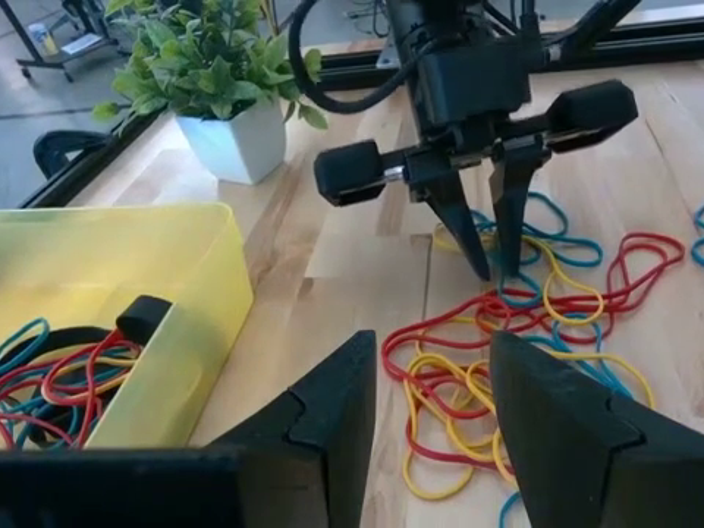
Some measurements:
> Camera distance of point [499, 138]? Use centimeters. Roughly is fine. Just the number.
27
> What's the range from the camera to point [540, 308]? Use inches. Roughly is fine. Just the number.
11
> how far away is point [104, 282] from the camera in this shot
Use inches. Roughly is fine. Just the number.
14
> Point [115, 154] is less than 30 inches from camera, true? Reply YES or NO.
YES.
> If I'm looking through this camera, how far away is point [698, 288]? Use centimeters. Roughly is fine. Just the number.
26
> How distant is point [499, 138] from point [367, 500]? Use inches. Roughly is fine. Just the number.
8
